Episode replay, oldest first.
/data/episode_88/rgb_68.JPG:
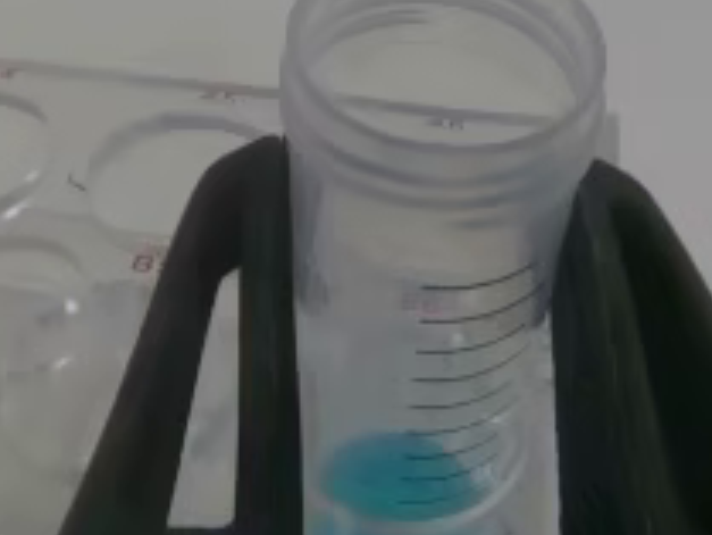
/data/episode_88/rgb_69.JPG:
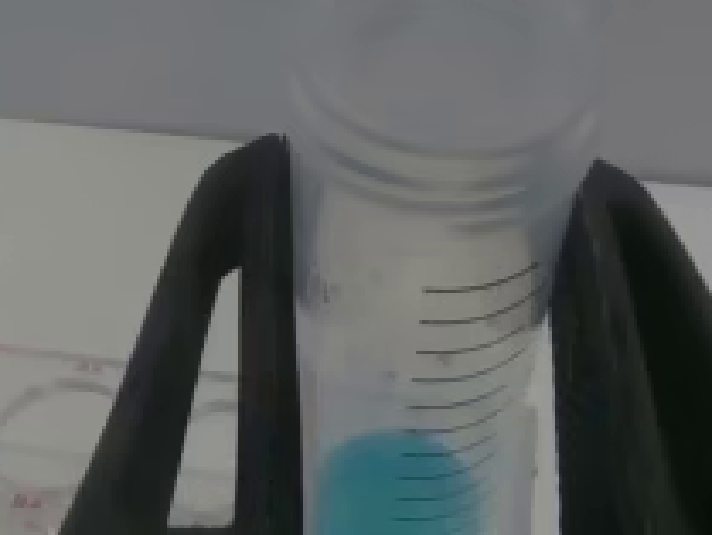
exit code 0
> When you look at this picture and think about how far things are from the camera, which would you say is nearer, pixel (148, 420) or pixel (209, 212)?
Pixel (148, 420).
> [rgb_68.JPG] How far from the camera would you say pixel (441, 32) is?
~12.0 centimetres.
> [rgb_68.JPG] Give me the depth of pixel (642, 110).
~28.9 centimetres.
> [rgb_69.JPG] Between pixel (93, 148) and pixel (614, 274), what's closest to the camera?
Pixel (614, 274).
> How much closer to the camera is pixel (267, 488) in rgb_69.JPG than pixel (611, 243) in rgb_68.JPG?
2.1 centimetres.
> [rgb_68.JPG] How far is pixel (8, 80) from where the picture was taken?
~29.0 centimetres.
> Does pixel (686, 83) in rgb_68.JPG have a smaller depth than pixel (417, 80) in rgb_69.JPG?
No.
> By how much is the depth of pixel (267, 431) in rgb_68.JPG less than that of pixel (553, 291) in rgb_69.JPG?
2.8 centimetres.
